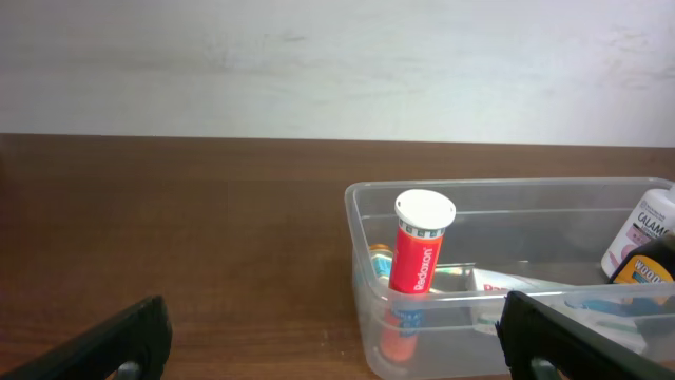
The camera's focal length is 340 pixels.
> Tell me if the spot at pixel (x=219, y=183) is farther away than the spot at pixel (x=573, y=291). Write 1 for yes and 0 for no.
1
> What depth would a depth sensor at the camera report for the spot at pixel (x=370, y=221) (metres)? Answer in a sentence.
The distance from the camera to the spot at pixel (x=370, y=221) is 0.308 m.
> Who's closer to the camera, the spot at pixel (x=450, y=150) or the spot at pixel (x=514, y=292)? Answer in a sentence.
Comparing the spot at pixel (x=450, y=150) with the spot at pixel (x=514, y=292), the nearer to the camera is the spot at pixel (x=514, y=292).
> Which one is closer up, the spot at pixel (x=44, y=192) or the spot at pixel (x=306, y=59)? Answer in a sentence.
Of the spot at pixel (x=44, y=192) and the spot at pixel (x=306, y=59), nearest the camera position is the spot at pixel (x=44, y=192).
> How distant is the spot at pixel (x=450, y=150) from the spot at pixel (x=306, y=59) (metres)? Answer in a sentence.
The 3D distance between the spot at pixel (x=306, y=59) and the spot at pixel (x=450, y=150) comes to 0.297 m.
